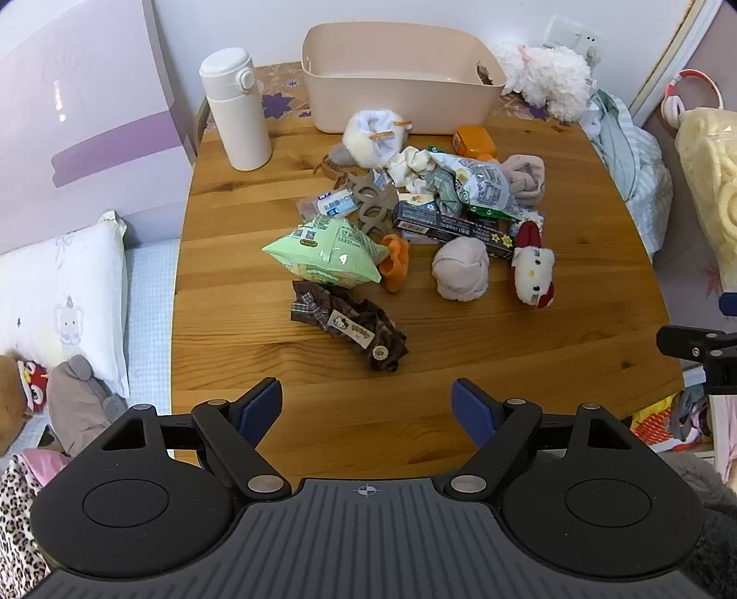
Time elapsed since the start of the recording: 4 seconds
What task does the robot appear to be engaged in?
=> Possibly sorting or tidying assorted items
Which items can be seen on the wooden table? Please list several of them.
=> Bin, white bottle, green packet, dark pouch, soft toys
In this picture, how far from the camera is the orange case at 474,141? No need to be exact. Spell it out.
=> Eighteen inches.
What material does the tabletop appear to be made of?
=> The tabletop appears to be made of wood.
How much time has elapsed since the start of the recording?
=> 4 seconds
